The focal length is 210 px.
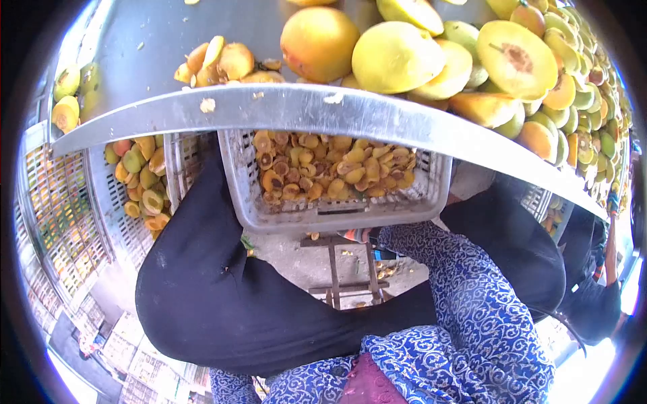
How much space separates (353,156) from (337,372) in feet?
1.073

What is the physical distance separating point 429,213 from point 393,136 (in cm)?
26.3

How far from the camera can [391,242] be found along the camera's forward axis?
15.85 inches

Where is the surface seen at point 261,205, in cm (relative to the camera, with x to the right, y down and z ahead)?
(-13.3, -0.4, 37.9)

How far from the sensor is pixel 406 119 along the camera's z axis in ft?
0.340

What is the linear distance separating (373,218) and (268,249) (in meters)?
0.462

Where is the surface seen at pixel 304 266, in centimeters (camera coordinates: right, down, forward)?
(-9.5, 20.8, 71.9)

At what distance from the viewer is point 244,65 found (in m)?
0.111

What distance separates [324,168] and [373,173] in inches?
3.59

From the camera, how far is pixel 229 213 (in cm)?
31.4

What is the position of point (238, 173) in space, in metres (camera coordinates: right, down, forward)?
(-0.145, -0.053, 0.300)

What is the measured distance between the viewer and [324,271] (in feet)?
2.386

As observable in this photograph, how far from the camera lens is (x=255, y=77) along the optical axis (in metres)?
0.115

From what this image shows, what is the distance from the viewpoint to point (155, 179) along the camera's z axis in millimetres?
335

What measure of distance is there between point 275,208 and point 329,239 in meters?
0.300

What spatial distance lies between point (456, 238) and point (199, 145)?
0.534m

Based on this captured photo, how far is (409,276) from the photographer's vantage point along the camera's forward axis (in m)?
0.757

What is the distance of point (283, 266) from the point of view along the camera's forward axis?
712 mm
